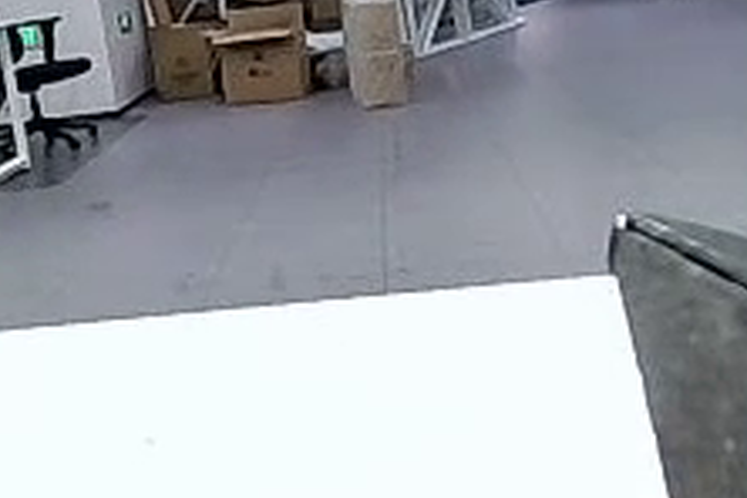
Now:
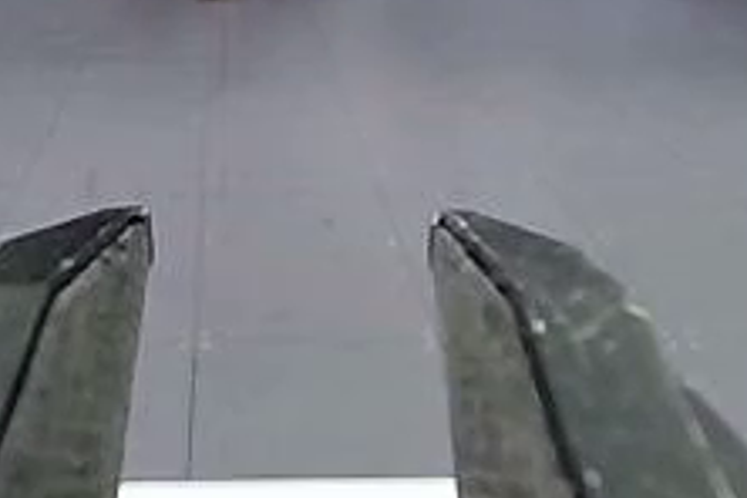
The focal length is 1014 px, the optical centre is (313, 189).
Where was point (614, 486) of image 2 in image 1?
on the gripper
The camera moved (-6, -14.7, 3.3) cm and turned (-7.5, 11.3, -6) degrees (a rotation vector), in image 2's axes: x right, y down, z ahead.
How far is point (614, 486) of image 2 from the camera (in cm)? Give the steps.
Same point in image 1: it moves with the camera, so can't triangulate
Depth ≈ 6.0 cm
